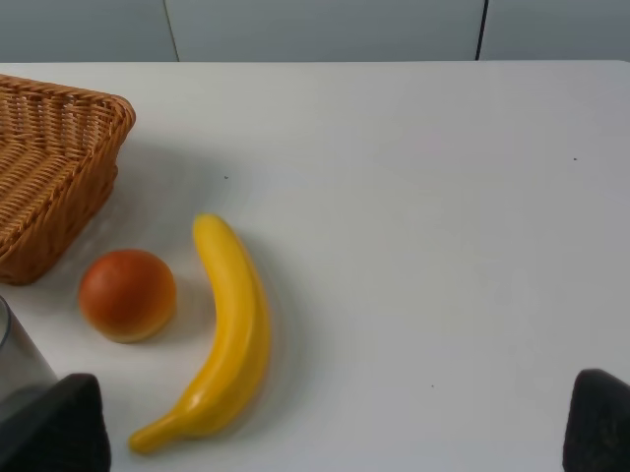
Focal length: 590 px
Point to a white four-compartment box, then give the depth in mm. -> No white four-compartment box visible
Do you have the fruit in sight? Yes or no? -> Yes
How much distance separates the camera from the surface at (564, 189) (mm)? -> 517 millimetres
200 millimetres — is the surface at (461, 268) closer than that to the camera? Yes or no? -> No
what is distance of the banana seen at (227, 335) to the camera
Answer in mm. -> 385 millimetres
